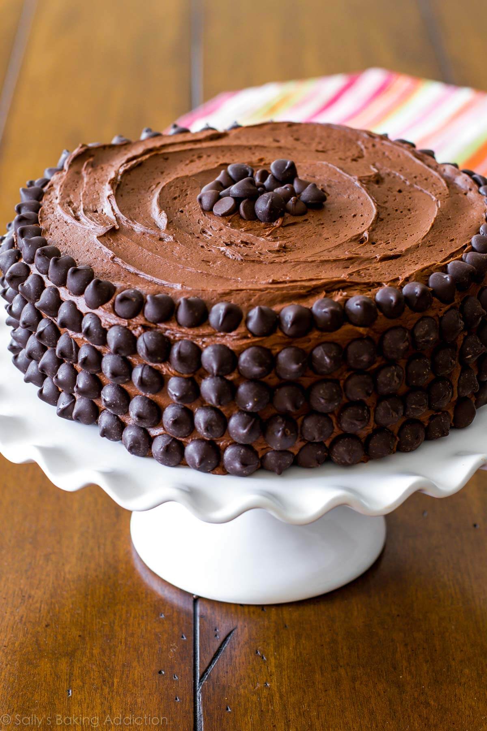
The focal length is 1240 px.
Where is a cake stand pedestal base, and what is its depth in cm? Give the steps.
Pixel: (257, 552)
Edges: (136, 550), (380, 552)
Size in the image = sqrt((380 - 136)**2 + (552 - 550)**2) = 244 px
Physical size ~ 11.8 cm
Distance = focal length * physical size / size in the image = 1240 * 11.8 / 244 = 60.0 cm
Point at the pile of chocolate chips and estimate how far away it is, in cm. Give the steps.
Pixel: (261, 193)
Edges: (200, 193), (323, 191)
Size in the image = sqrt((323 - 200)**2 + (193 - 191)**2) = 123 px
Physical size ~ 5.7 cm
Distance = focal length * physical size / size in the image = 1240 * 5.7 / 123 = 57.5 cm
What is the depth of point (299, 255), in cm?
54.3
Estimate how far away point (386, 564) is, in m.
0.62
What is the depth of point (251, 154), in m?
0.63
